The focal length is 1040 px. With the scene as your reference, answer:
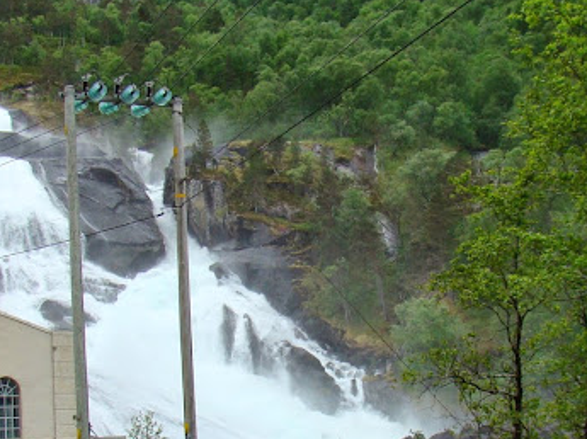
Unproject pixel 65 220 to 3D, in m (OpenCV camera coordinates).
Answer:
(-11.94, 0.08, 54.89)

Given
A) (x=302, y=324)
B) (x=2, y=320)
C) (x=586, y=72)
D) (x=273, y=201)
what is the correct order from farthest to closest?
1. (x=273, y=201)
2. (x=302, y=324)
3. (x=2, y=320)
4. (x=586, y=72)

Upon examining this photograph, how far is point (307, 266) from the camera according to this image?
2637 inches

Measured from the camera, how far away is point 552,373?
14995 mm

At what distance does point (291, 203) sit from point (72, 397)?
141 feet

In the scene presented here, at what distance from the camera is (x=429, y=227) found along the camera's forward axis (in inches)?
2933

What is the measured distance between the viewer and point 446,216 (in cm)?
7433

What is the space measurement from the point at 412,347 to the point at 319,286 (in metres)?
8.90

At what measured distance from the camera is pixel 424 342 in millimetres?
57535

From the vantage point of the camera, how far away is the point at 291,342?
53183 mm

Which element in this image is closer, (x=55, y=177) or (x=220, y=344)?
(x=220, y=344)

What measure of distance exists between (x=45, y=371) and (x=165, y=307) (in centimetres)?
1999

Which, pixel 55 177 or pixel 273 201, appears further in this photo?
pixel 273 201

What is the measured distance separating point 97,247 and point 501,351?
44.9 meters

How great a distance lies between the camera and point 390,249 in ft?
250

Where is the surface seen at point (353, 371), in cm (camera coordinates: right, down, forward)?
(316, 809, 5450)

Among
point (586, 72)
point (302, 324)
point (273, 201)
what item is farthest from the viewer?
point (273, 201)

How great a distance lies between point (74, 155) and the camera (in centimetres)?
1952

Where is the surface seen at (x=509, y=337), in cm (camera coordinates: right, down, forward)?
(331, 181, 1565)

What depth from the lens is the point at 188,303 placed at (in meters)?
19.4

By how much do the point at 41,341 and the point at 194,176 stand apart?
41.6m

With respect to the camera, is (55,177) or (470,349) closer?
(470,349)

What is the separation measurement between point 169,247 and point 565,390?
48344 millimetres
